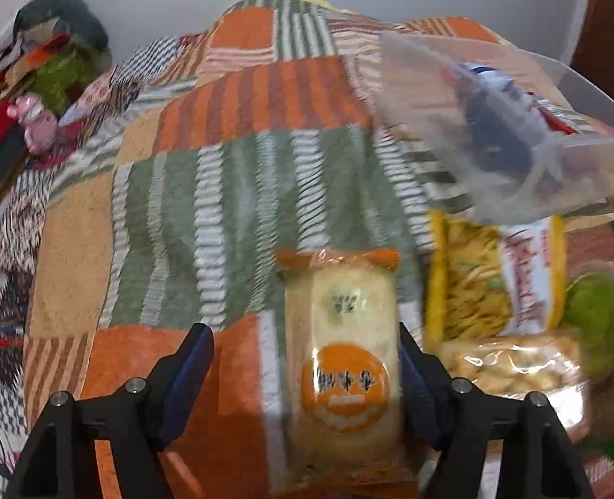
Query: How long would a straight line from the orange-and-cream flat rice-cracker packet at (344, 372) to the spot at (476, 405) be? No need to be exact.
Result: Approx. 4 centimeters.
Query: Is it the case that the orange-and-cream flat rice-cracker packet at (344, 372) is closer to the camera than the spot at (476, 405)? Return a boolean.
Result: False
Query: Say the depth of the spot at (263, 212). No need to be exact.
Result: Approx. 17 centimeters.
